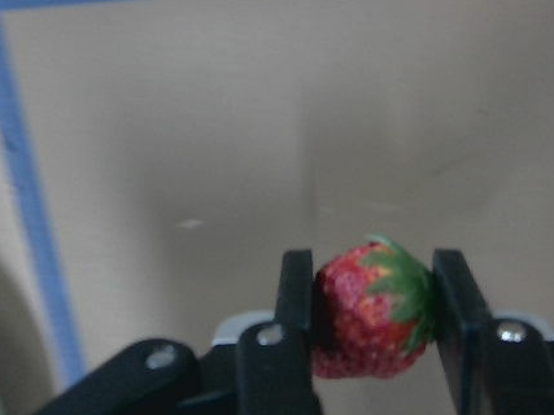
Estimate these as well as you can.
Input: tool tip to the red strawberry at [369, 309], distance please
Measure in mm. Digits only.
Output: 22
